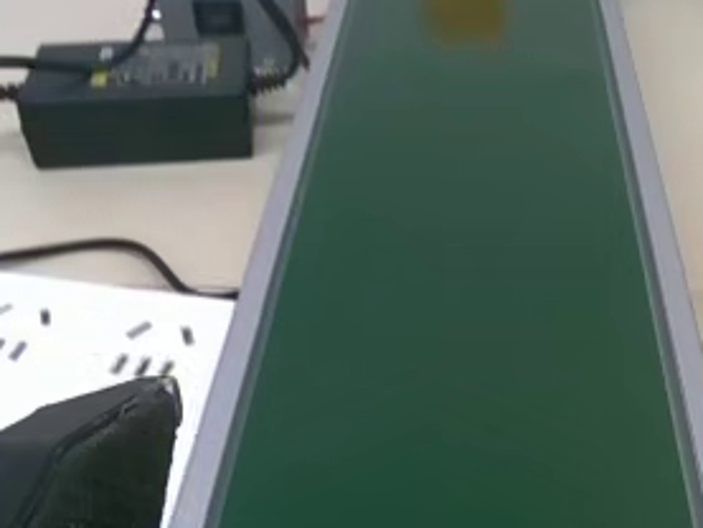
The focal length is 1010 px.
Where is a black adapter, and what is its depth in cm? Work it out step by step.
Pixel: (173, 102)
Opposite edges: (19, 108), (249, 95)
Size in the image = √((249 - 19)² + (108 - 95)²) = 230 px
Real size ≈ 8.7 cm
Depth = focal length × real size / size in the image = 1010 × 8.7 / 230 = 38.2 cm
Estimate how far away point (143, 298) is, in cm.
28.9
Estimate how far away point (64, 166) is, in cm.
39.6
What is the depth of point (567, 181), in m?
0.248
